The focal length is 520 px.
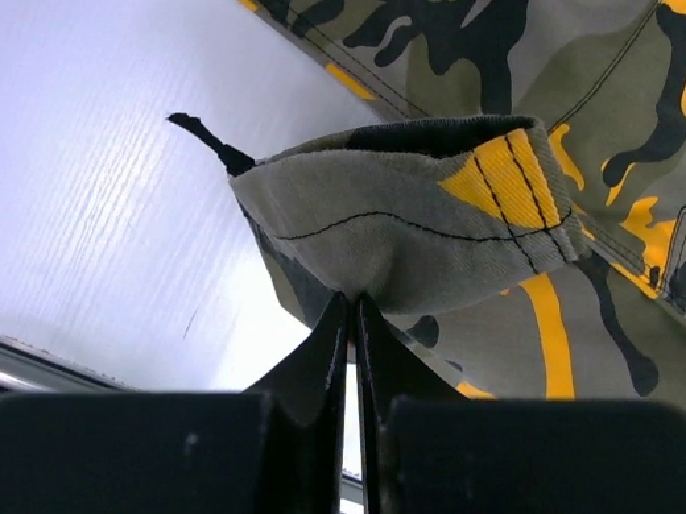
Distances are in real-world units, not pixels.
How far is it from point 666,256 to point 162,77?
295mm

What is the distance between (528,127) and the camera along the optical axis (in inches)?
4.73

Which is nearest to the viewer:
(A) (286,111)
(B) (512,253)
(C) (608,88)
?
(B) (512,253)

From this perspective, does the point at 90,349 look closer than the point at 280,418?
No

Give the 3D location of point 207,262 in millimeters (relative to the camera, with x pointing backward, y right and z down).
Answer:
(-299, -77, 3)

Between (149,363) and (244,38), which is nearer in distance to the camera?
(244,38)

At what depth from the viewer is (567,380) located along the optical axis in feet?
0.961

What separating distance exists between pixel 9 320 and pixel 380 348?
275 mm

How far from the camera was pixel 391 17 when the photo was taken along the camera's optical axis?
10.30 inches

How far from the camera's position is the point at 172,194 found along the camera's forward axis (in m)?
0.287

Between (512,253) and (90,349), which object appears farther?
(90,349)

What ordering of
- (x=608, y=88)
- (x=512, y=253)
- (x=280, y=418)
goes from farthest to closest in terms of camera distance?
1. (x=608, y=88)
2. (x=512, y=253)
3. (x=280, y=418)

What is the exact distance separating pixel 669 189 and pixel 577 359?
0.350 feet

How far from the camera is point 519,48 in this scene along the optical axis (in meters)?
0.255

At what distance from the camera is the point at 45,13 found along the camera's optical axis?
0.259 metres

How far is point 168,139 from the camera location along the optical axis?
27.9 cm

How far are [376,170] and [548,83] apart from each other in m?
0.162

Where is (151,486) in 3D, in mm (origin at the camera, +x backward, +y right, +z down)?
(-31, -11, 14)

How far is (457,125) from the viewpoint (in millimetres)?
133

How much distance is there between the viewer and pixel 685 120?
9.77 inches

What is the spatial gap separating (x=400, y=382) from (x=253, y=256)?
0.727ft

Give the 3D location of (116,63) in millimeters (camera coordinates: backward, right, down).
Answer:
(-267, -116, -100)

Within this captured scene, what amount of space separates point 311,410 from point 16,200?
273mm
